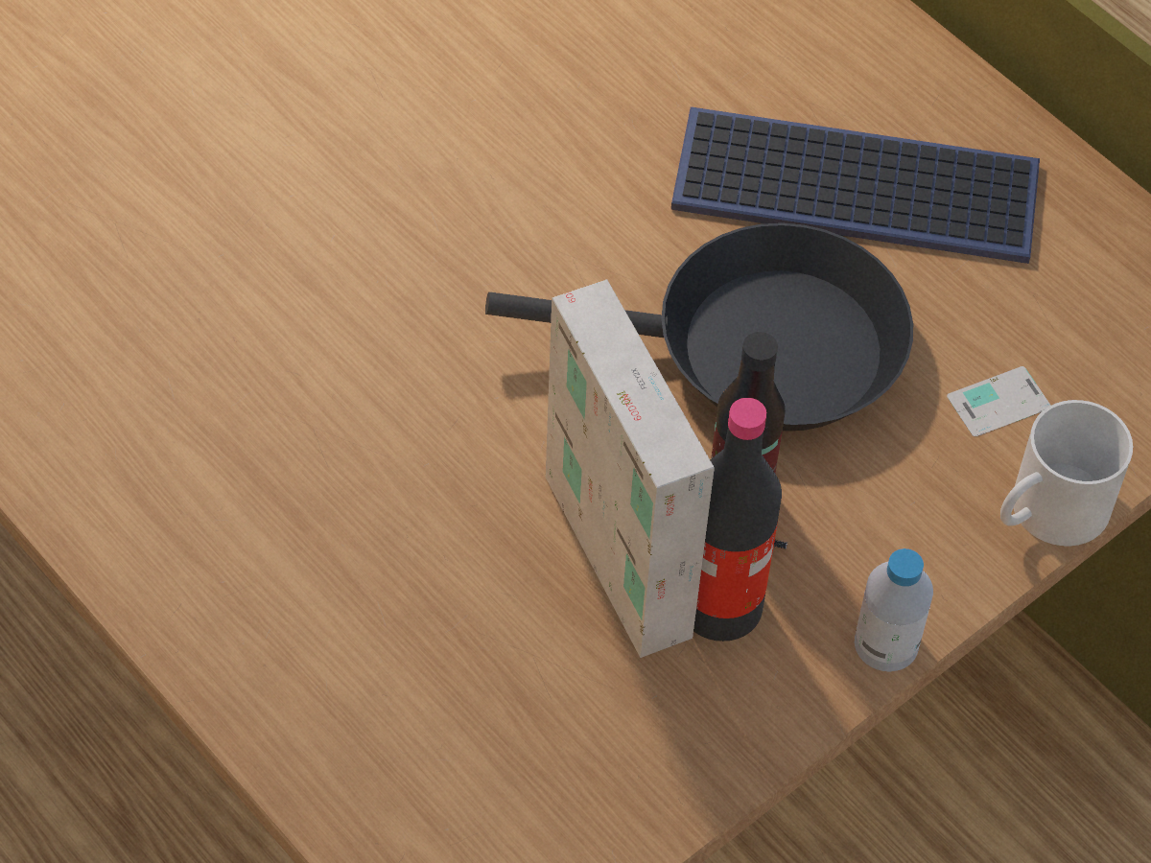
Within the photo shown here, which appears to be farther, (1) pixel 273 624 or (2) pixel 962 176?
(2) pixel 962 176

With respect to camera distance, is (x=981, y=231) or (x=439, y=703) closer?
(x=439, y=703)

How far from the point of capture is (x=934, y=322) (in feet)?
8.589

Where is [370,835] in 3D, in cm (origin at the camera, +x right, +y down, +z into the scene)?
(-17.4, 34.3, 228.8)

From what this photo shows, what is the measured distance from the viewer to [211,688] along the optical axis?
2.365m

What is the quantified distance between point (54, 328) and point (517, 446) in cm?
46.4

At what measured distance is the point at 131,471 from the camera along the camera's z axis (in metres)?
2.492

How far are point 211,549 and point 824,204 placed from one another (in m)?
0.706

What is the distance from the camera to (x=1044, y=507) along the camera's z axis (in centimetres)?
244.0

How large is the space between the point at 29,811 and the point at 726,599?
4.017 ft

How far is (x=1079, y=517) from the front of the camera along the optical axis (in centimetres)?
243.5

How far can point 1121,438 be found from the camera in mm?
2437

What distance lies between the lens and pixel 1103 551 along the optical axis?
3206 millimetres

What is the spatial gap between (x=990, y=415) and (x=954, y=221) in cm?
22.6

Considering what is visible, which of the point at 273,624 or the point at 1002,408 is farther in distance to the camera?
the point at 1002,408

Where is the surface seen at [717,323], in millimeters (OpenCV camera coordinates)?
(138, -104, 2605)

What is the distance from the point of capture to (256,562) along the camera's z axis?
2440 millimetres
